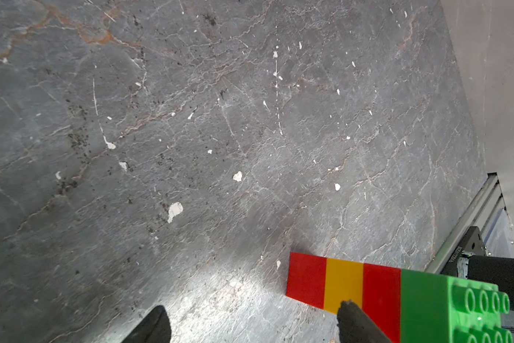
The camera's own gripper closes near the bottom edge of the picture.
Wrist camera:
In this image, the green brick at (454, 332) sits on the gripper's right.
